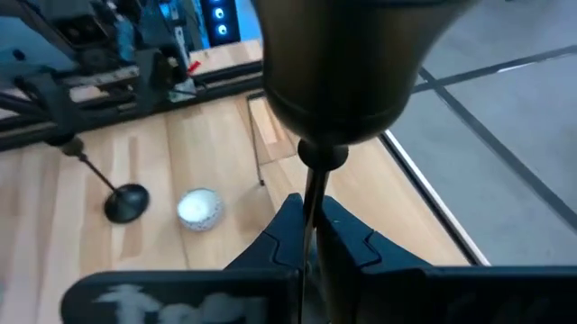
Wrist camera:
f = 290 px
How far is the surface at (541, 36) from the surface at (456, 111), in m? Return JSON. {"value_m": 1.25}
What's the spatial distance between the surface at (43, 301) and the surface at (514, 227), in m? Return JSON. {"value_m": 1.63}
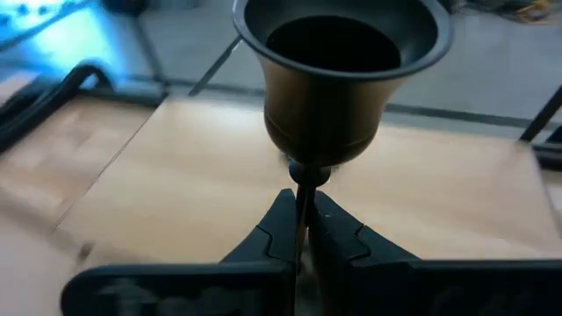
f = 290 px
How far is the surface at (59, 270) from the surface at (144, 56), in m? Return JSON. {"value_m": 2.49}
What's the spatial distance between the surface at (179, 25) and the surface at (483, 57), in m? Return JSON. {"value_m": 2.57}
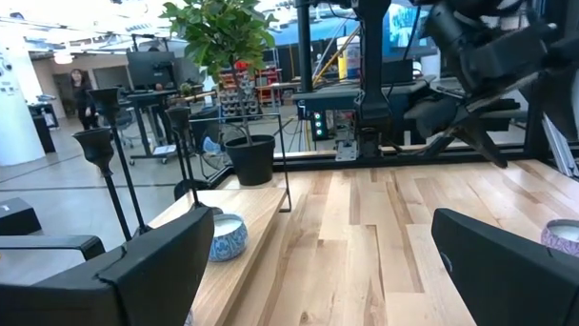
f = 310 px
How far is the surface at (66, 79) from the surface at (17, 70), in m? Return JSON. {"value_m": 0.47}
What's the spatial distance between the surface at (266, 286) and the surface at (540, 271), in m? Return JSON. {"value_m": 0.34}
